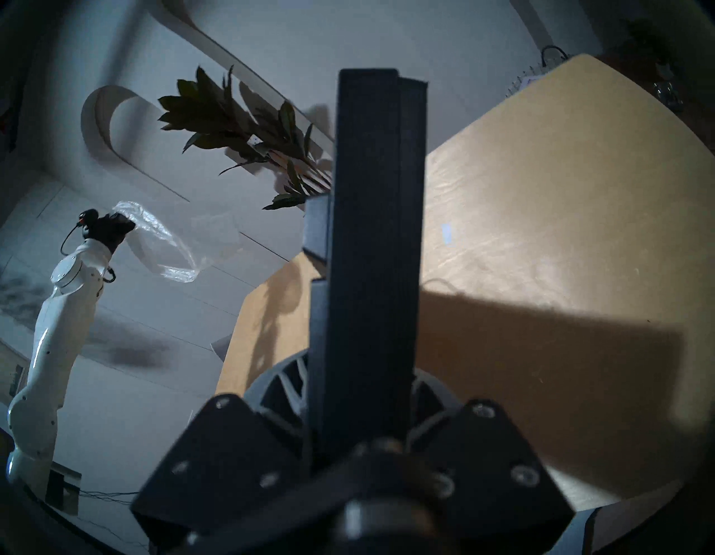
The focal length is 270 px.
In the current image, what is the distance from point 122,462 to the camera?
4.852 ft

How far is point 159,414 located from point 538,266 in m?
2.48

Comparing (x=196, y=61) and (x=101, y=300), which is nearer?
(x=196, y=61)

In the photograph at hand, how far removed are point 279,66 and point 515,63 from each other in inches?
51.80

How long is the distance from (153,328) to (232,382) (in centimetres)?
176.8

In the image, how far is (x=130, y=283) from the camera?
200.5 centimetres

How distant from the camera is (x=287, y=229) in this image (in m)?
2.47

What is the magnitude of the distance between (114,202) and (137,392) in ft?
5.19

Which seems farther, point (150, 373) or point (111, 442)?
point (150, 373)

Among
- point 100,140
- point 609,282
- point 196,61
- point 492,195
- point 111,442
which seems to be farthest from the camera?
point 100,140

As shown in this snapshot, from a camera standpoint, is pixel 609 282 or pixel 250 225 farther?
pixel 250 225

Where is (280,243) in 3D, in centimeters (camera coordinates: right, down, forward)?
(-71.4, -32.4, 262.7)

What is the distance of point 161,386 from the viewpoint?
6.215 feet

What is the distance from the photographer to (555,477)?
0.621 ft

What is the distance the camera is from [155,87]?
1344 mm

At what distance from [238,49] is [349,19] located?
666 mm

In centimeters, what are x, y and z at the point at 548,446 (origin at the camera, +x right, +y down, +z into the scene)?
(17.6, 15.3, 20.9)

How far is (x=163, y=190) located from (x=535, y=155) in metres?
2.62

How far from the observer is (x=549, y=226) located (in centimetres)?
30.2

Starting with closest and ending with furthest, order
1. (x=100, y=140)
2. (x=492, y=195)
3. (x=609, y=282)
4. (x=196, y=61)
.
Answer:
1. (x=609, y=282)
2. (x=492, y=195)
3. (x=196, y=61)
4. (x=100, y=140)

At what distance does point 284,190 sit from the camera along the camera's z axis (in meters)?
1.94

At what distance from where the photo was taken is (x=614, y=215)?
247mm

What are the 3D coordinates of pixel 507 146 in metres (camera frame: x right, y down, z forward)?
(0.248, -0.211, 0.407)
